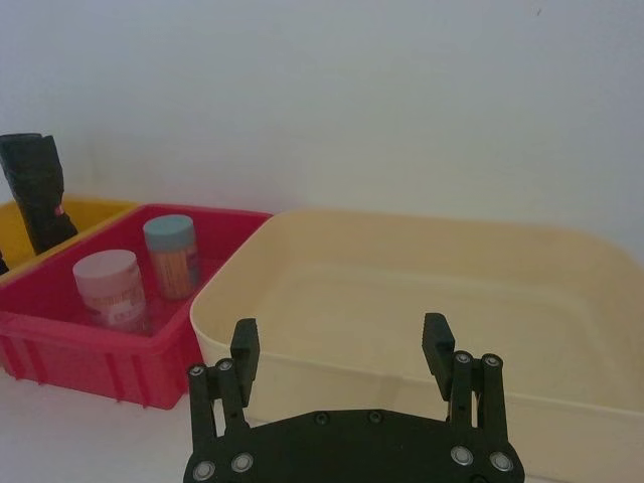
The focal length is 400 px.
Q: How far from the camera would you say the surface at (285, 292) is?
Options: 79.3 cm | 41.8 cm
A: 41.8 cm
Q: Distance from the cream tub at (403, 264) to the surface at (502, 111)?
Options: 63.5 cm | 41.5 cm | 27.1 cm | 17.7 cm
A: 17.7 cm
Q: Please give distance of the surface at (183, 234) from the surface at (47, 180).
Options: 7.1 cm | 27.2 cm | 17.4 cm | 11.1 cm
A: 17.4 cm
